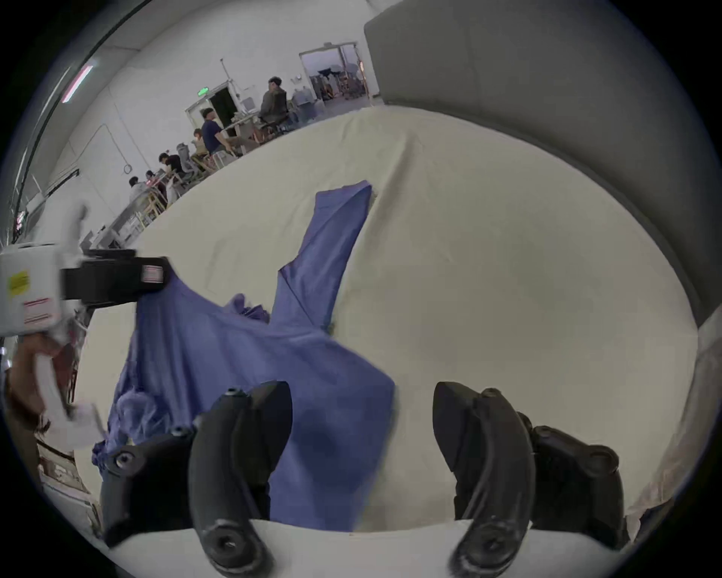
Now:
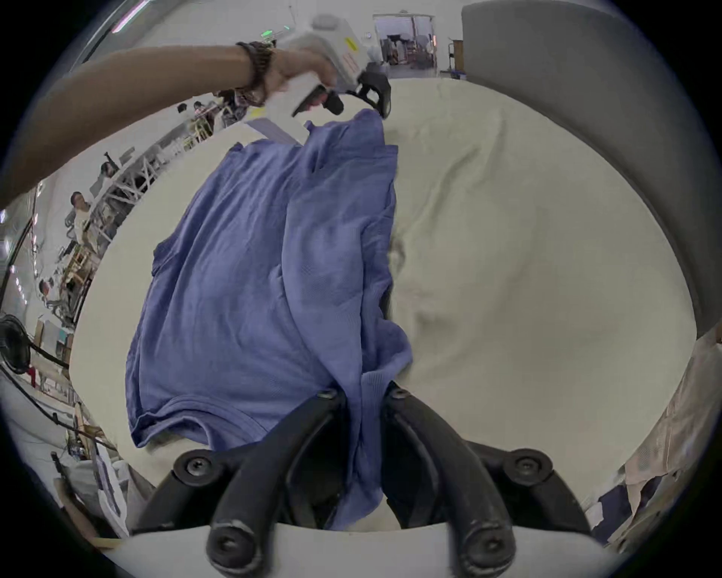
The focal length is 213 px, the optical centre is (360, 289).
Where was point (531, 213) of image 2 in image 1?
[409, 348]
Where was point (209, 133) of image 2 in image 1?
[164, 204]
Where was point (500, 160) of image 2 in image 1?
[382, 241]
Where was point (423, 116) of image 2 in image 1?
[309, 183]
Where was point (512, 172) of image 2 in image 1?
[395, 261]
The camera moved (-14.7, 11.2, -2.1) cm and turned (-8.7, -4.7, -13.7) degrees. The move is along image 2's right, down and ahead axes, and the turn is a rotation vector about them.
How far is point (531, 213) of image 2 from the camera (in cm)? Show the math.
Match in image 1: (409, 348)
Lens distortion: too large to triangulate
Depth by eye ≈ 17.5 cm
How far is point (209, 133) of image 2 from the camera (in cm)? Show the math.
Match in image 1: (164, 204)
Lens distortion: too large to triangulate
Depth by eye ≈ 306.1 cm
